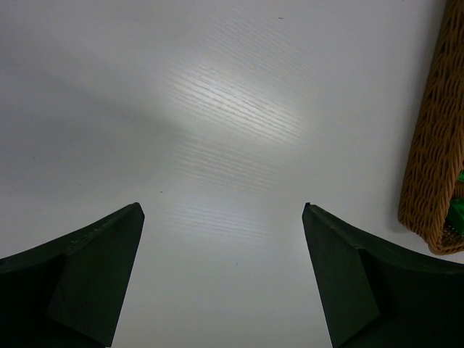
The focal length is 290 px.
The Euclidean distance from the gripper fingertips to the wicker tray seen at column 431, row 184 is 32cm.
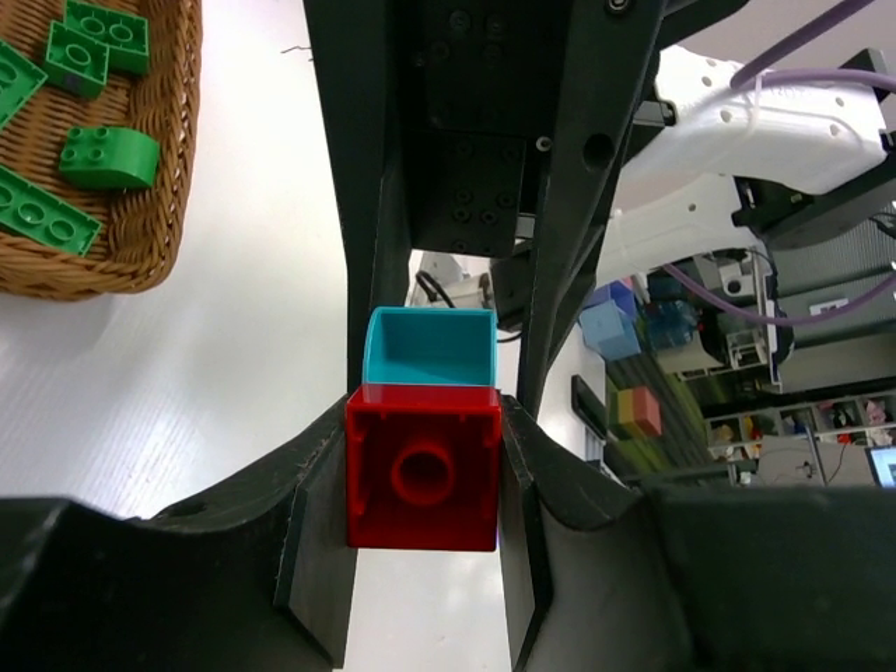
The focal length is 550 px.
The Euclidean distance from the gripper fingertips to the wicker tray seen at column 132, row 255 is 27cm.
